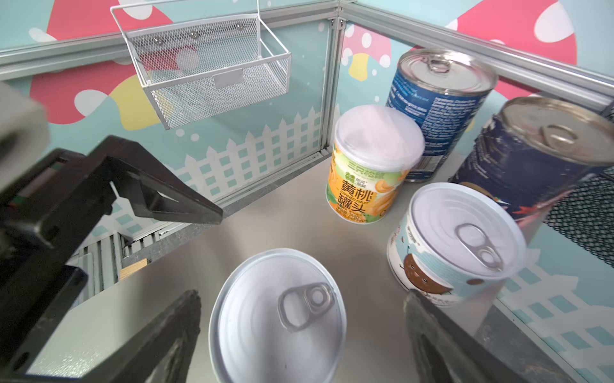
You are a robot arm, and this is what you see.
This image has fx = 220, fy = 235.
Input: If I want the fingers aimed exactly at the blue can @ [544, 145], how do I shift them without going forward, in mm? Use a full sentence.
Output: Centering the claw on the blue can @ [544, 145] means moving it 162 millimeters to the right and 44 millimeters up.
Input: What vertical offset, in the gripper frame, lies between the yellow can @ [378, 148] and the gripper's approach axis, in mm? Use a full sentence.
Output: In the gripper frame, the yellow can @ [378, 148]'s up/down displacement from the approach line is 34 millimeters up.
Input: What's the left-right separation from the fingertips to the yellow can @ [378, 148], in mm? Use a full sentence.
Output: Relative to the jaws, the side-to-side position of the yellow can @ [378, 148] is 62 millimeters to the right.
Input: Would a 200 millimeters advance of the TCP along its approach vector fall short of the yellow can @ [378, 148]? (yes/no)
Output: no
Input: Where along the depth axis is the blue can @ [544, 145], counting from the camera, in mm? Use a full sentence.
Output: The blue can @ [544, 145] appears at a camera distance of 142 millimeters.
